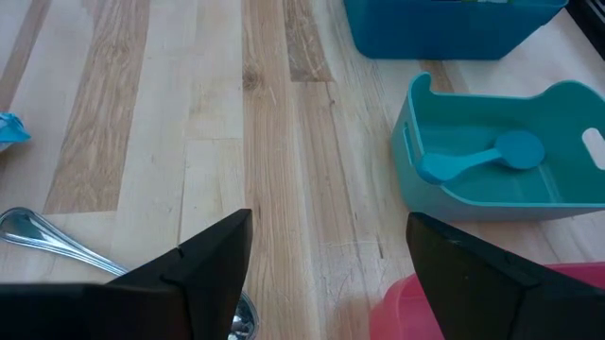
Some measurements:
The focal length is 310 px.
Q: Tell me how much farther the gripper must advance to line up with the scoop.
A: Approximately 0.150 m
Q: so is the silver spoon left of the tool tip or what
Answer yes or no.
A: Yes
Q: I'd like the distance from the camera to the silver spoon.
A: Approximately 0.195 m
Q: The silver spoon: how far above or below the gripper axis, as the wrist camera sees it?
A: 0.049 m down
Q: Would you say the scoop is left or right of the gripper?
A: Right
